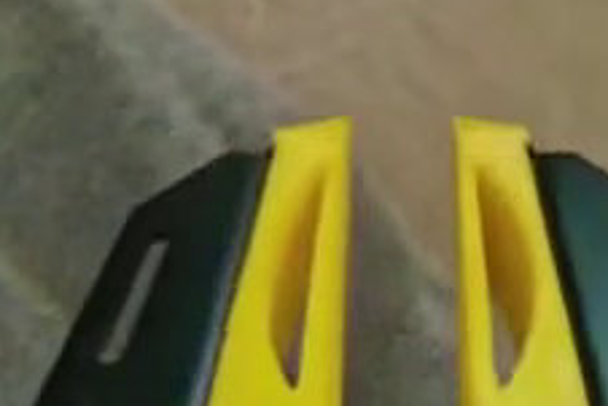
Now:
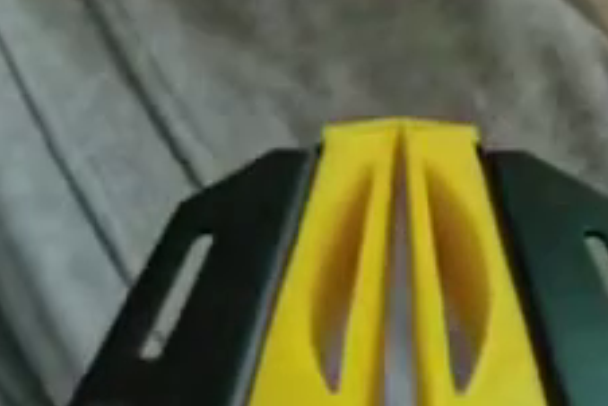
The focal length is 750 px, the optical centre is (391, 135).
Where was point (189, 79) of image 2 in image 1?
out of view
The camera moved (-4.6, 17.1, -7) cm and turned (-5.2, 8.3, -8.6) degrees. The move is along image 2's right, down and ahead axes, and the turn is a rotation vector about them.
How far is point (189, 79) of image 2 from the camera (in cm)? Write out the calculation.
In image 1: out of view, so can't triangulate
Depth by eye ≈ 27.6 cm
